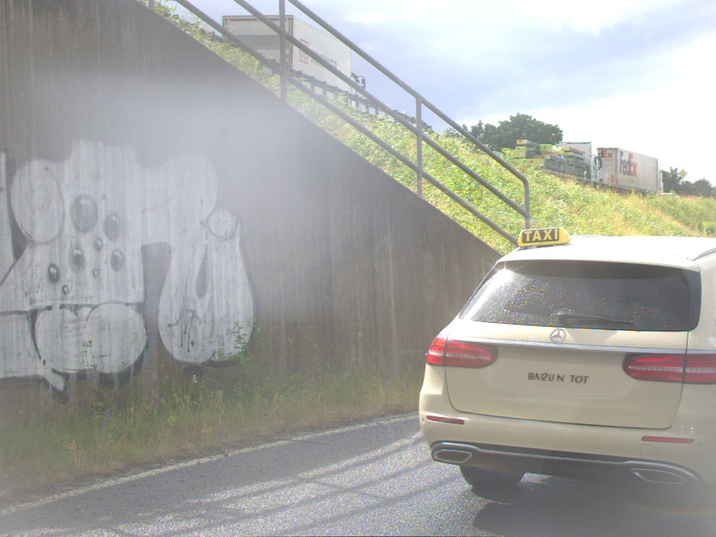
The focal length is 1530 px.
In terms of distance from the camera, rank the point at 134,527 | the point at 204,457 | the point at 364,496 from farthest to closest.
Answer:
the point at 204,457 → the point at 364,496 → the point at 134,527

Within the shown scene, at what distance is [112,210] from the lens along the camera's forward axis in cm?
1276

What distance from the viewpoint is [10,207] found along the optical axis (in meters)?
11.8

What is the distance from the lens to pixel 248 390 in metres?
13.3

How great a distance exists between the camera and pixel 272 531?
7793 mm

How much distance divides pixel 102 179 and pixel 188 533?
554 centimetres

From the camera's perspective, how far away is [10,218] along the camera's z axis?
38.5 ft

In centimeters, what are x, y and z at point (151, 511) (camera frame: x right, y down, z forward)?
(-109, 128, 814)

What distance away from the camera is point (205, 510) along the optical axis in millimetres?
8139

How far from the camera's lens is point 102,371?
41.2 ft

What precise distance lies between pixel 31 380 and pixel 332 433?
243 cm

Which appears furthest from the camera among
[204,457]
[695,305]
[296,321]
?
[296,321]

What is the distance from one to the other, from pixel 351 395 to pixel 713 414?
21.7 feet

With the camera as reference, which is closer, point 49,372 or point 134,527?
point 134,527

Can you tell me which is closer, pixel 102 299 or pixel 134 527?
pixel 134 527

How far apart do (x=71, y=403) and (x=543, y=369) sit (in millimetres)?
5699

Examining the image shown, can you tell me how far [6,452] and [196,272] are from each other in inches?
147

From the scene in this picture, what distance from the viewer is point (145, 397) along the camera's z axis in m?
12.8

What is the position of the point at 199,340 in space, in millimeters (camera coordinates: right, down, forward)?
(-1408, 639, 13649)

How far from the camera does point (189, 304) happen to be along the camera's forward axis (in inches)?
532

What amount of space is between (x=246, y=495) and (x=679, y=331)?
109 inches

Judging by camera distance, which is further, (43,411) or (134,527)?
(43,411)

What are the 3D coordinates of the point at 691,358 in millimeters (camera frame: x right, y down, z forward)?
(1580, 424, 7262)
